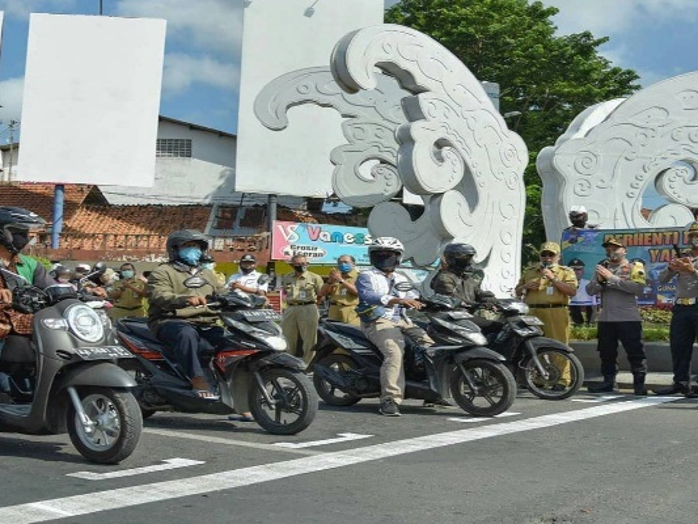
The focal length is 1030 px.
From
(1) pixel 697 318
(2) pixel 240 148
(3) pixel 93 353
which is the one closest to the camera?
(3) pixel 93 353

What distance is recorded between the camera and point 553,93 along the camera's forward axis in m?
32.5

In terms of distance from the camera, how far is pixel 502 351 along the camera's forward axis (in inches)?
404

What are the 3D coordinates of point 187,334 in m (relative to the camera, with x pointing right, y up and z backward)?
(-1.21, -0.55, -7.74)

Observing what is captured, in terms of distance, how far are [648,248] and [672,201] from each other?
2.56m

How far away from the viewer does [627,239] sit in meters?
14.3

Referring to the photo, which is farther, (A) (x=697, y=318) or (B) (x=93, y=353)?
(A) (x=697, y=318)

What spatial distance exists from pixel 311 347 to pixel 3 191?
31.1 m

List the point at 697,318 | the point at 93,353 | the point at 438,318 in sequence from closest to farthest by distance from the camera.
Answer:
the point at 93,353 < the point at 438,318 < the point at 697,318

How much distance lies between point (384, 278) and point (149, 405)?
2.38 metres

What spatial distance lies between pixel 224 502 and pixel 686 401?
6.63m

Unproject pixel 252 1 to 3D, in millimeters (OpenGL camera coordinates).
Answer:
(-3208, 8606, -34041)

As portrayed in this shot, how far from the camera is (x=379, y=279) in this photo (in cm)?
912

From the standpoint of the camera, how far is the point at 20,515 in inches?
190

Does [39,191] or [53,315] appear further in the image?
[39,191]

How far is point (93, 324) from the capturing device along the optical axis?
6.50 metres

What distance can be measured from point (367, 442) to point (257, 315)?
1247 millimetres

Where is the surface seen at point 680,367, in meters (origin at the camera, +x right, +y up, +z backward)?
(3.56, -1.13, -11.00)

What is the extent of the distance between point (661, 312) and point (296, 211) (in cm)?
2540

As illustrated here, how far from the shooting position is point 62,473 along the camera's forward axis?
233 inches

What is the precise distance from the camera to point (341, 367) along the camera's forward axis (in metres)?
9.74

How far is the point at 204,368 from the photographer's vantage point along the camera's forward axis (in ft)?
25.6

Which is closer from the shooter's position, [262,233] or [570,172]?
[570,172]
